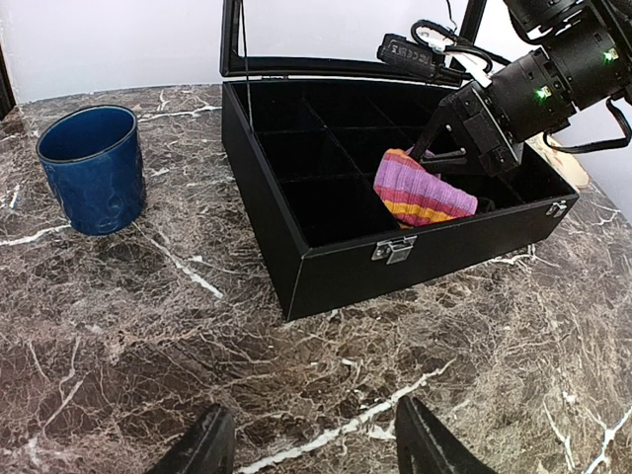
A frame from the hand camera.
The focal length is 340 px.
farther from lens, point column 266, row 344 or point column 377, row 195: Point column 377, row 195
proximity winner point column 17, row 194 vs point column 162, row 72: Point column 17, row 194
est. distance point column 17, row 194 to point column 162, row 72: 30.7 cm
